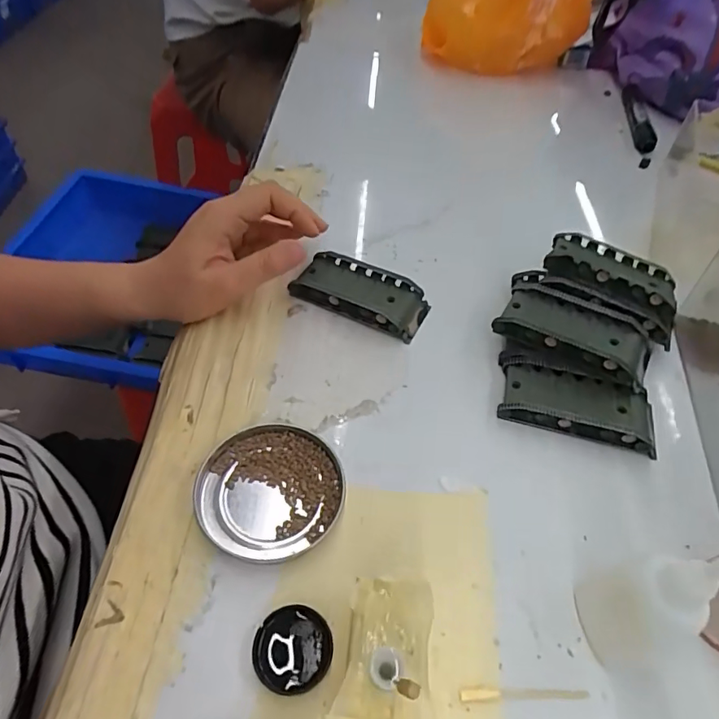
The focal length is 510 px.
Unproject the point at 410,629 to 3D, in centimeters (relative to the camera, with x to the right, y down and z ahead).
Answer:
(2.2, 11.5, 21.9)

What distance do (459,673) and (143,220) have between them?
0.815m

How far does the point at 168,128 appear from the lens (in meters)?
1.263

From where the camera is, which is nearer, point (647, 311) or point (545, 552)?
point (545, 552)

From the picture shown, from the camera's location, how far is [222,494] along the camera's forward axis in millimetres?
285

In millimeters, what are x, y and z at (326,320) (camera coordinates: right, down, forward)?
(-24, -28, 377)

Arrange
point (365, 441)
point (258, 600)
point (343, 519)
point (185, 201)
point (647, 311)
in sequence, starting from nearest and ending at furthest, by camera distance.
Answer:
point (258, 600) < point (343, 519) < point (365, 441) < point (647, 311) < point (185, 201)

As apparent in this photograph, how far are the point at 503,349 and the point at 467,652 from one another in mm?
190

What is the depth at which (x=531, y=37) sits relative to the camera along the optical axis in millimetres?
588

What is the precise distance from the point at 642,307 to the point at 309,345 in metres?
0.231

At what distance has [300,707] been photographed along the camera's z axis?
0.742 feet

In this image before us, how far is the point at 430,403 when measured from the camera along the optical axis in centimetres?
33.6

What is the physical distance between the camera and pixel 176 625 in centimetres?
24.5

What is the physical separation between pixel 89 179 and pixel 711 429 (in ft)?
2.918

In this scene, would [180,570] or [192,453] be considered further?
[192,453]

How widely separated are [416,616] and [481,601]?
0.057 m

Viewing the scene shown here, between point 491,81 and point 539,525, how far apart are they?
0.585m

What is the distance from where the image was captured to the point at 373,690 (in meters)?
0.205

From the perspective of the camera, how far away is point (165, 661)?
0.236m

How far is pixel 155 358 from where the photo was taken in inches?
27.23

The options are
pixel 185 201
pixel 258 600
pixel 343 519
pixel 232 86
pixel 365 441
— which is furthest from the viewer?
pixel 232 86

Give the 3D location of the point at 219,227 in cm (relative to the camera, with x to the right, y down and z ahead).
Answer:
(-9.0, -8.5, 33.0)
